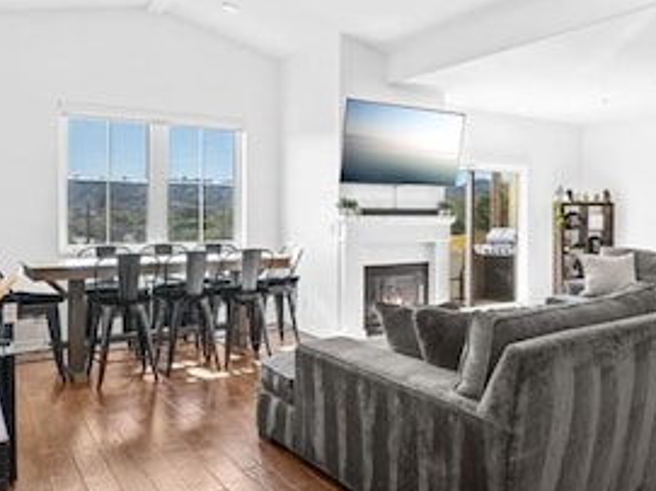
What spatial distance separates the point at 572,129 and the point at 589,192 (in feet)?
3.13

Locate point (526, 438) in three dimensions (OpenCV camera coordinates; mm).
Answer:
(648, 625, 2054)

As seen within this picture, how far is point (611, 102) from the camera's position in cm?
709

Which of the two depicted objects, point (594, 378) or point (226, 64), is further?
point (226, 64)

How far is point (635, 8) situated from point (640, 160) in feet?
14.7

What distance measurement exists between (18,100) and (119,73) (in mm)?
856

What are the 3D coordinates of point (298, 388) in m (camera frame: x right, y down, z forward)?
(-0.10, 0.68, 3.28)

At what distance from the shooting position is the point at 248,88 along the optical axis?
7.26 metres

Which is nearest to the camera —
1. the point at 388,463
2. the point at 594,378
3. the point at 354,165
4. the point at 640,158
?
the point at 594,378

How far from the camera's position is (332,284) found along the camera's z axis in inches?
258

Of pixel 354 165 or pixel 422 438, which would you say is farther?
pixel 354 165

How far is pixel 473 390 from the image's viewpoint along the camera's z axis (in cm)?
229

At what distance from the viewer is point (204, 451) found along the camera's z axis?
3684mm

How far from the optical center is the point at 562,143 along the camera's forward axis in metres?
8.78

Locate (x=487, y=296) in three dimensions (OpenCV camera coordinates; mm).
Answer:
(2186, 684, 8620)

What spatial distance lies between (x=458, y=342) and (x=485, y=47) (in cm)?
352

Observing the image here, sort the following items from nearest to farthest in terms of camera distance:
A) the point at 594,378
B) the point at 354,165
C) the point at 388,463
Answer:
the point at 594,378
the point at 388,463
the point at 354,165

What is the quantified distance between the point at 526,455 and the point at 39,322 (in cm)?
550

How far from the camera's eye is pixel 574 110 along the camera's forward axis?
301 inches

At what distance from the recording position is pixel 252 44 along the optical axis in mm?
7103

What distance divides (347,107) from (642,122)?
431cm

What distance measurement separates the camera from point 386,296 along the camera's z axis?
6997 millimetres
